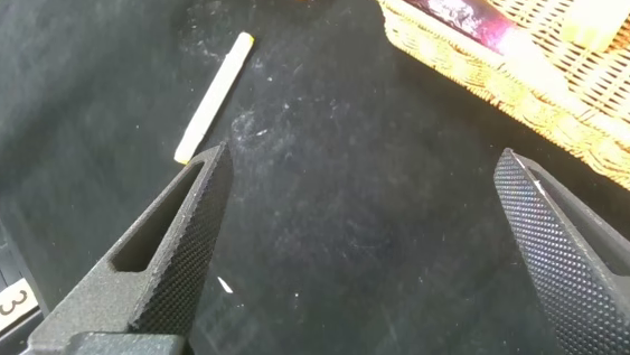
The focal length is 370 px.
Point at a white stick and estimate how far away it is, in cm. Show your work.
Location: (231, 67)
Opposite edges: (179, 162), (248, 35)
Size in the image = sqrt((248 - 179)**2 + (162 - 35)**2) = 145 px
Real size ~ 15.5 cm
Depth = focal length * real size / size in the image = 370 * 15.5 / 145 = 39.6 cm
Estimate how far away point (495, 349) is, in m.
0.250
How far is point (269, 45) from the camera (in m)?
0.386
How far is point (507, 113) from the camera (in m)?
0.282
